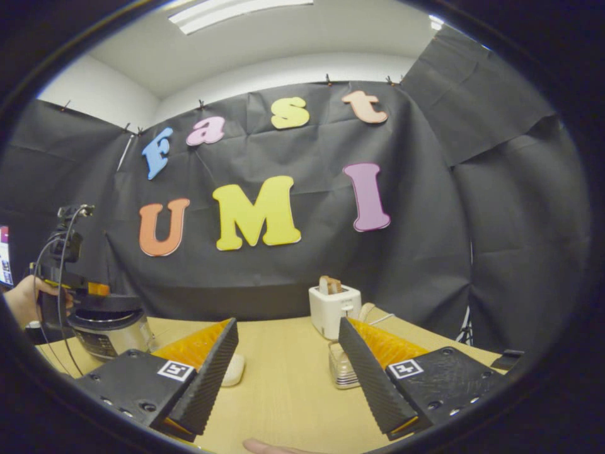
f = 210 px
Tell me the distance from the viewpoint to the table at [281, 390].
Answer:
Approx. 27.9 centimetres
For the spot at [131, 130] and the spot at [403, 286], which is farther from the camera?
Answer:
The spot at [131, 130]
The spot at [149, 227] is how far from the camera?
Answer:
Approx. 84.1 centimetres
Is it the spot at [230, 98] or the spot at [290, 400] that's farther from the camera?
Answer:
The spot at [230, 98]
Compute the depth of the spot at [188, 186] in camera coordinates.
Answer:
Approx. 88.7 centimetres
